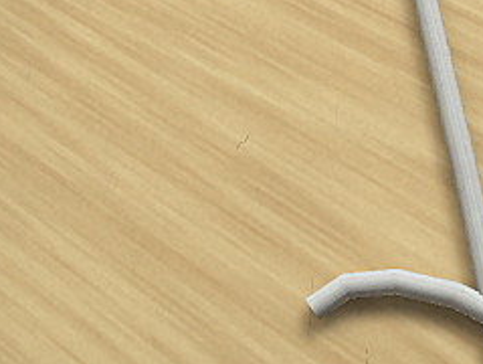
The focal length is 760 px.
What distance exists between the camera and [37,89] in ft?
0.640

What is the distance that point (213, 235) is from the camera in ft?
0.559

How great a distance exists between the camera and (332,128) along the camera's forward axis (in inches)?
6.63

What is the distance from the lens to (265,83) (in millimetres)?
176
